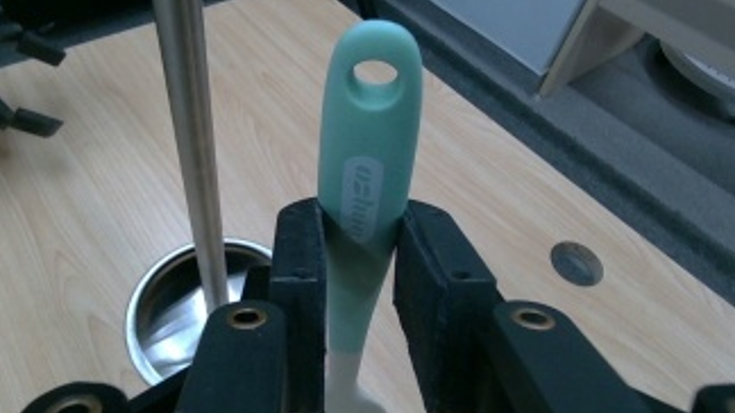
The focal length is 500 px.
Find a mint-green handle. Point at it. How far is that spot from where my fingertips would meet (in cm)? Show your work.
Where the fingertips would meet: at (355, 237), depth ~ 11.2 cm
Mint-green handle: at (373, 112), depth ~ 8.5 cm
Ahead = object depth - fingertip depth = 8.5 - 11.2 = -2.7 cm
Right of the fingertips ~ 0.1 cm
Down from the fingertips ~ -2.3 cm
Total distance = sqrt(ahead**2 + right**2 + down**2) = sqrt((-2.7)**2 + 0.1**2 + (-2.3)**2) = 3.5 cm
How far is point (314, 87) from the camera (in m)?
0.584
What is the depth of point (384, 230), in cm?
10.2
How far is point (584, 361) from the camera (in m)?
0.060
